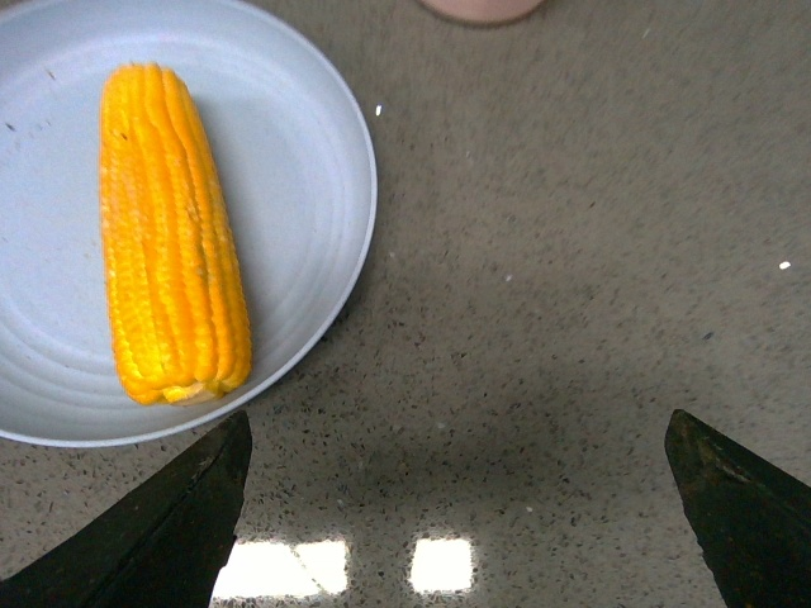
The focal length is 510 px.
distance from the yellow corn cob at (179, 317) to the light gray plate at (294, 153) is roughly 11 centimeters
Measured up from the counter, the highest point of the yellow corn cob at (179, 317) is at 5 centimeters.
